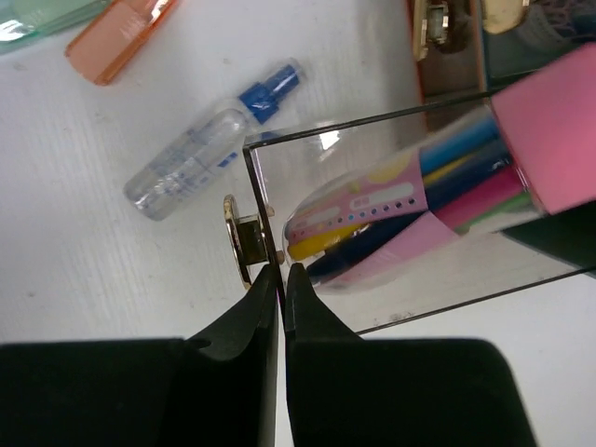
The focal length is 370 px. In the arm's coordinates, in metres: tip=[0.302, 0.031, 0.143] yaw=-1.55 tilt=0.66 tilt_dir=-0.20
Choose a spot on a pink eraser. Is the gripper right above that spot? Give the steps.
Pink eraser: pixel (549, 130)
Going straight down, the gripper lands at: (283, 264)
Offset right in the picture ≈ 0.074 m
Offset up in the picture ≈ 0.054 m
Picture right, in the arm's axes = (cos(yaw), sin(yaw)) = (cos(-1.55), sin(-1.55)) = (0.021, -1.000)
Picture up, in the arm's axes = (-sin(yaw), cos(yaw)) = (1.000, 0.021)
Move = offset right · picture right + offset up · picture up = 0.074 · (0.021, -1.000) + 0.054 · (1.000, 0.021) = (0.056, -0.073) m
New position = tip + move = (0.302, 0.031) + (0.056, -0.073) = (0.358, -0.042) m
Distance to move = √(0.056² + (-0.073)²) = 0.092 m
Lined up (within 0.02 m)? 0.092 ≥ 0.02, so no
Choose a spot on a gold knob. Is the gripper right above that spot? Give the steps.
Gold knob: pixel (235, 240)
Going straight down, the gripper lands at: (283, 264)
Offset right in the picture ≈ -0.020 m
Offset up in the picture ≈ 0.011 m
Picture right, in the arm's axes = (cos(yaw), sin(yaw)) = (cos(-1.55), sin(-1.55)) = (0.021, -1.000)
Picture up, in the arm's axes = (-sin(yaw), cos(yaw)) = (1.000, 0.021)
Move = offset right · picture right + offset up · picture up = -0.020 · (0.021, -1.000) + 0.011 · (1.000, 0.021) = (0.011, 0.020) m
New position = tip + move = (0.302, 0.031) + (0.011, 0.020) = (0.313, 0.051) m
Distance to move = √(0.011² + 0.020²) = 0.023 m
Lined up (within 0.02 m)? 0.023 ≥ 0.02, so no
